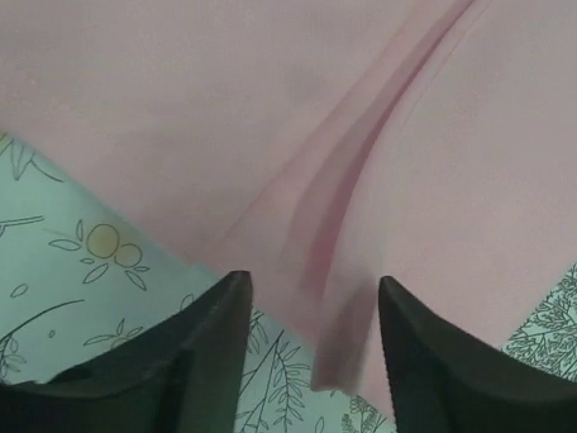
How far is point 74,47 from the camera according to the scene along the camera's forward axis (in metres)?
0.166

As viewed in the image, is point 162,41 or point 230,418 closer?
point 230,418

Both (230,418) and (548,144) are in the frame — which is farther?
(548,144)

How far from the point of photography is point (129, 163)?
0.575ft

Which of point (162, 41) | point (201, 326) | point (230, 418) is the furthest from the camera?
point (162, 41)

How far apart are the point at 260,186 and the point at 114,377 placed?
4.44 inches

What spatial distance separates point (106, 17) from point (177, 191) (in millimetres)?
61

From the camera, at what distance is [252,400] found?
200mm

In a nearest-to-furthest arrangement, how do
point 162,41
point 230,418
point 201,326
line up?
point 201,326, point 230,418, point 162,41

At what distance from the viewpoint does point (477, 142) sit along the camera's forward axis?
181 mm

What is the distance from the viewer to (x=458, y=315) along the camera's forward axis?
0.193 m

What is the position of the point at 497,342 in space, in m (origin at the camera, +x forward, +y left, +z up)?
(0.199, -0.087, -0.052)

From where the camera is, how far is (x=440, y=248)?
7.32 inches

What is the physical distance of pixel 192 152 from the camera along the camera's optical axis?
176mm

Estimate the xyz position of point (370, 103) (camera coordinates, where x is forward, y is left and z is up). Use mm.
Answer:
(177, -29, 40)

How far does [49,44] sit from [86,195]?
50 mm

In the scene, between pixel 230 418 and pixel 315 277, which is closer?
pixel 230 418

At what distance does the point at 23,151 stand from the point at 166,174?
0.156ft

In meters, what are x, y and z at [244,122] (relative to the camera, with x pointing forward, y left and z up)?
(0.175, 0.015, 0.033)

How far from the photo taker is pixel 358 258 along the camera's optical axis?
0.177 m

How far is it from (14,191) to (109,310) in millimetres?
53

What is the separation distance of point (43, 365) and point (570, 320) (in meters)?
0.214

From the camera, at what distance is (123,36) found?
6.54 inches
